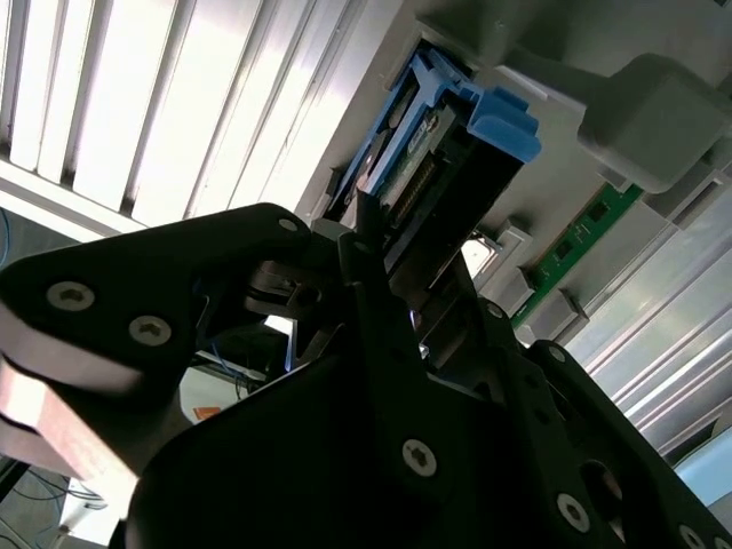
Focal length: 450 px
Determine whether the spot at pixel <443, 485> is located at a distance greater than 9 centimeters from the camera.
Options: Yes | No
No
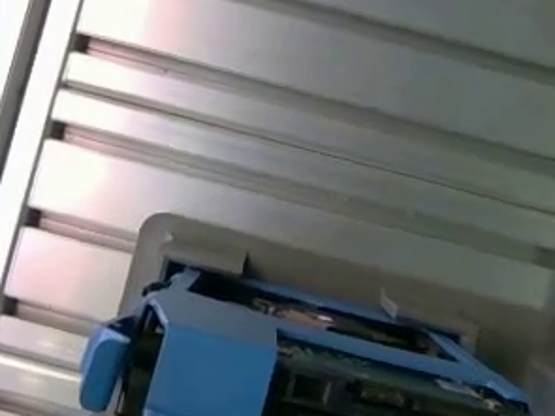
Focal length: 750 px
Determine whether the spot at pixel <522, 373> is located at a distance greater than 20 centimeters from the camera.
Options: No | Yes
Yes
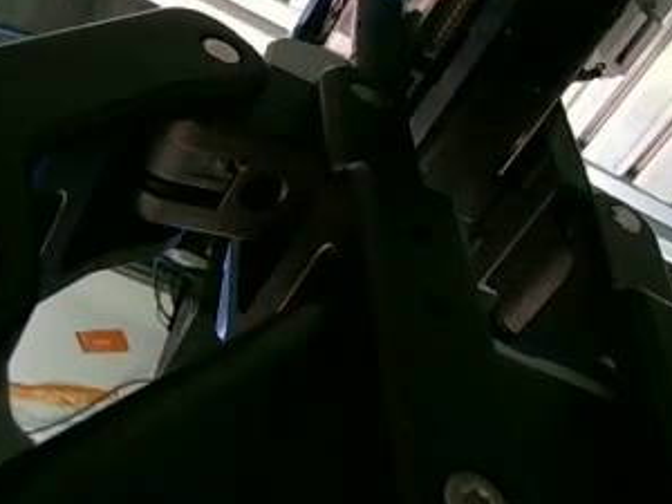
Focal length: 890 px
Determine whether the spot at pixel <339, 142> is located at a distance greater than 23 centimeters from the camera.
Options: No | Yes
No
